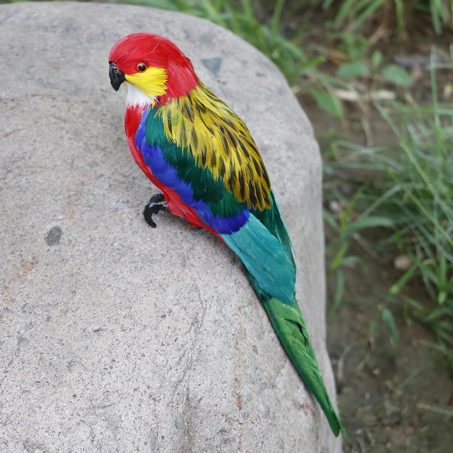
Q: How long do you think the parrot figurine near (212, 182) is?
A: Somewhere around 11.8 in.
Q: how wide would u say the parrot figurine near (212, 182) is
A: Probably around 3.4 in.
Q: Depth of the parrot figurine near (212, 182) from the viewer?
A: I'd say 18.5 in.
